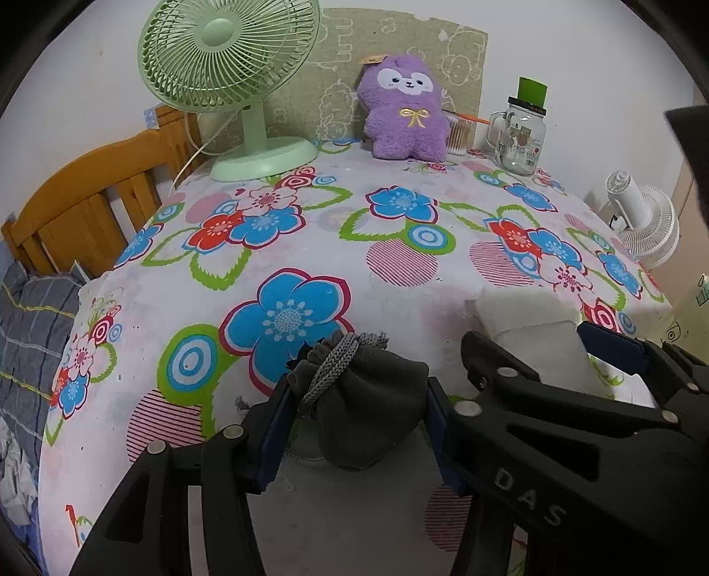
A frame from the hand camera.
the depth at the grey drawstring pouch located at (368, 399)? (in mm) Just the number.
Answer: 96
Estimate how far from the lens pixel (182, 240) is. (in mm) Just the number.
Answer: 227
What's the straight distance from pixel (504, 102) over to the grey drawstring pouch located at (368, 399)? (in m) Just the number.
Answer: 0.636
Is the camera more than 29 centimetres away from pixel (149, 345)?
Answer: No.
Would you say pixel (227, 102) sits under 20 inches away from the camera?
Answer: Yes.
